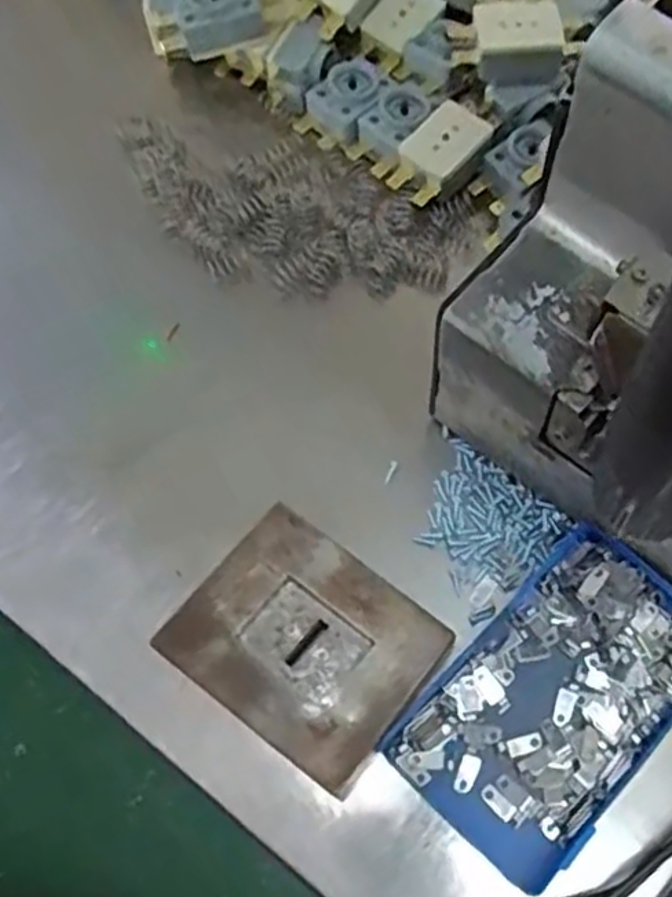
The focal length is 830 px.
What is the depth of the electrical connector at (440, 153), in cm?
36.8
